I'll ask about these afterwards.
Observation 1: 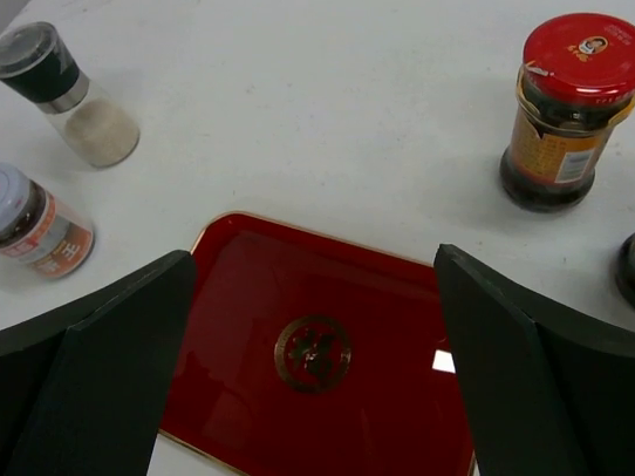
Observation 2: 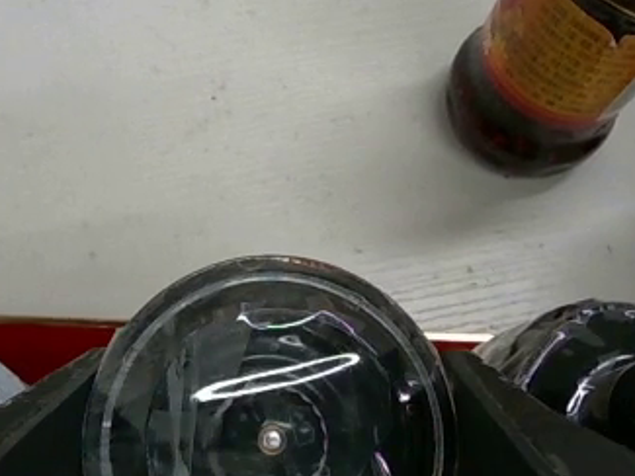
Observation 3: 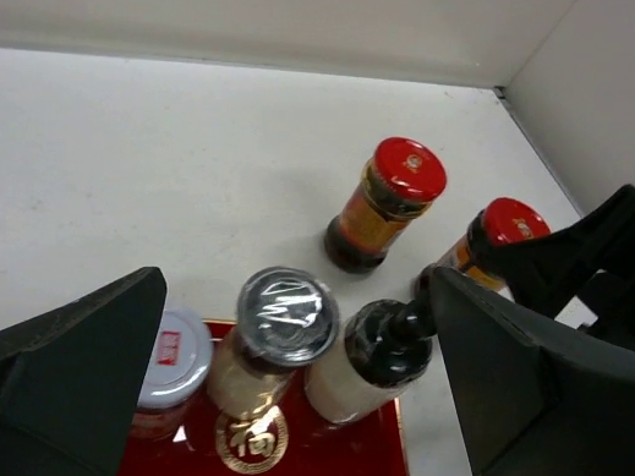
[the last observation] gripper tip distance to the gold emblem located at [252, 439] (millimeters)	255
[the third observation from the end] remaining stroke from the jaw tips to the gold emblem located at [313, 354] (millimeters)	45
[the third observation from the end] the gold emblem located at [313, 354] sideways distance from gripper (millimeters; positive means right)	-6
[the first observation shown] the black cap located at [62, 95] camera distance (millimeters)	388
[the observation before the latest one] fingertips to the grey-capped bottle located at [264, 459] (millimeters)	30
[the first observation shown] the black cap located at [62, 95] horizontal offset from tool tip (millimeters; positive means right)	-220
